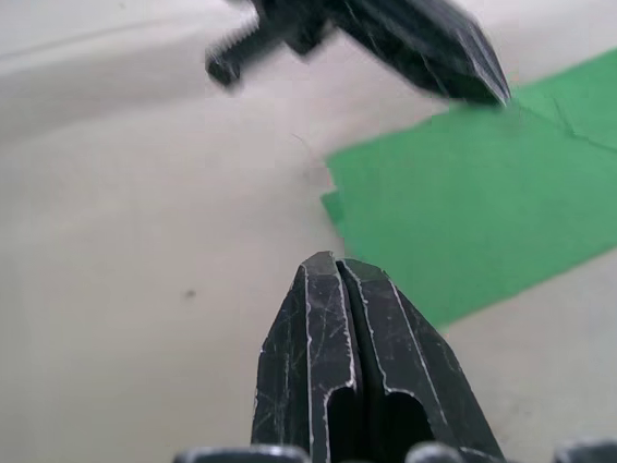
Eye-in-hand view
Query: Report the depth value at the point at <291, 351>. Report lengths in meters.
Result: 0.066
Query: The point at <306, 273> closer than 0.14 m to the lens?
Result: yes
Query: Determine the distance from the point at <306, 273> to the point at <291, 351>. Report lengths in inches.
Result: 0.7
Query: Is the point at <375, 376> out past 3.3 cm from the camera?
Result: yes
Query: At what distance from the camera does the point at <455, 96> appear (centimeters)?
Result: 15.3
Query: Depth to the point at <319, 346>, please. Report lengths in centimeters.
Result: 6.4
